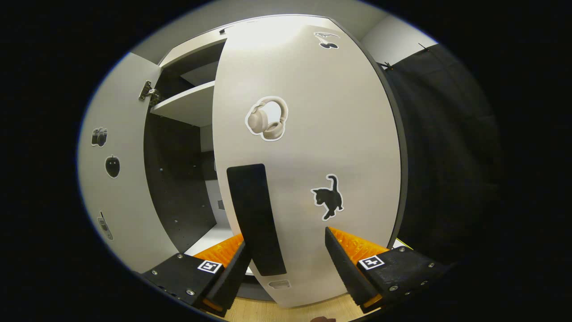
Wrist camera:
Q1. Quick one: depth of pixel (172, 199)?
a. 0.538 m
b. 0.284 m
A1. b. 0.284 m

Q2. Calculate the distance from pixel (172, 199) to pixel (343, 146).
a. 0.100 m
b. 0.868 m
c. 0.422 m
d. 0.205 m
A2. c. 0.422 m

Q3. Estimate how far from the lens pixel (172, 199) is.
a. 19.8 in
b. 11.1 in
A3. b. 11.1 in

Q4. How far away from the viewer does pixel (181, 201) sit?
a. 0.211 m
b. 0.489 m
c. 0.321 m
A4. c. 0.321 m

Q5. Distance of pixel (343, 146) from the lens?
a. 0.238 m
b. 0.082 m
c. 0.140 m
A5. c. 0.140 m

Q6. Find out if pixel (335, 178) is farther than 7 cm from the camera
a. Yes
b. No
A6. a. Yes

